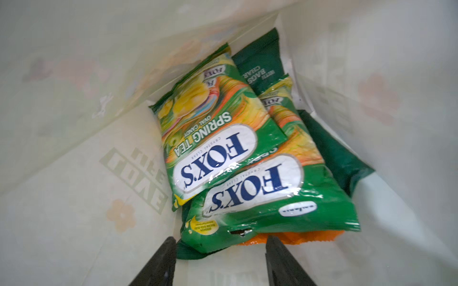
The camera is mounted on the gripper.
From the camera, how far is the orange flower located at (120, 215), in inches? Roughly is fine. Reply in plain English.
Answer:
The camera is separated from the orange flower located at (120, 215) by 5 in.
